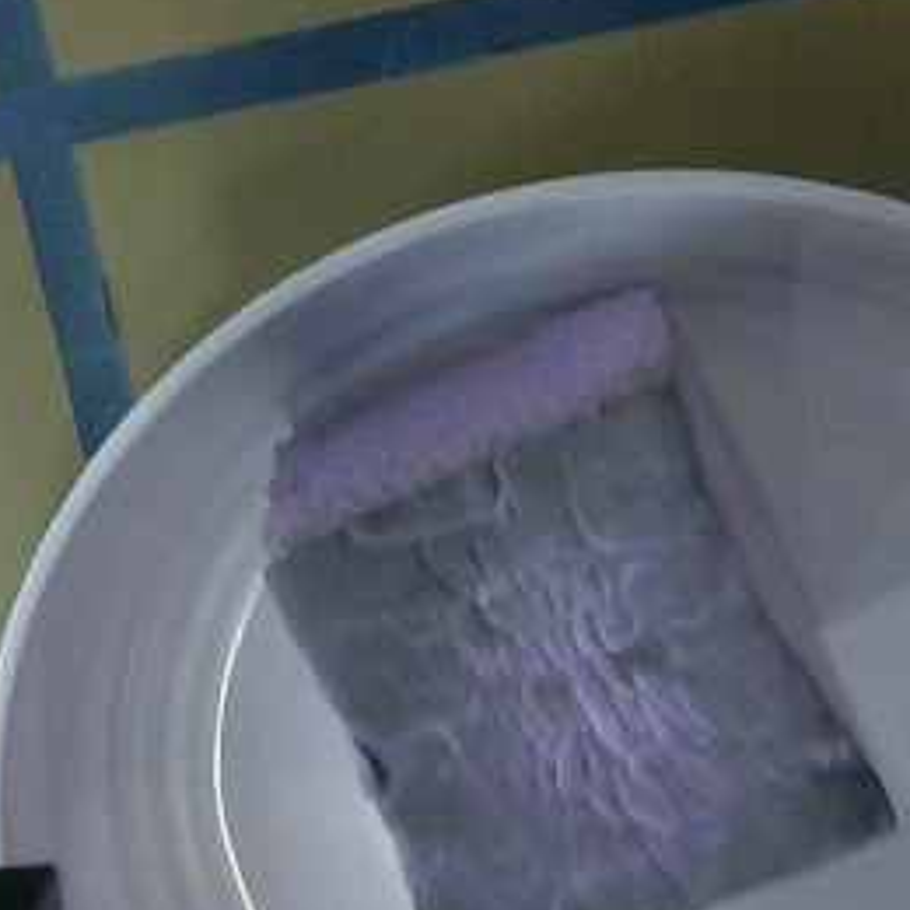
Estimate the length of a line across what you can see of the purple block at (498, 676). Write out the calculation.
True size: about 5.1 cm
Endpoints: (354, 742), (752, 561)
Size in the image = sqrt((752 - 354)^2 + (742 - 561)^2) = 437 px
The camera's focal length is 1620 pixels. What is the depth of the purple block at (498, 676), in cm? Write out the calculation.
Depth = focal length * true size / size in the image = 1620 * 5.1 / 437 = 18.9 cm
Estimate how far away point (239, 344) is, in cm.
21.9
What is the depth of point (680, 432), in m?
0.18
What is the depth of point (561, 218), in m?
0.22
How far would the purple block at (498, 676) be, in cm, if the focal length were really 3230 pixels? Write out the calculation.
Depth = focal length * true size / size in the image = 3230 * 5.1 / 437 = 37.7 cm
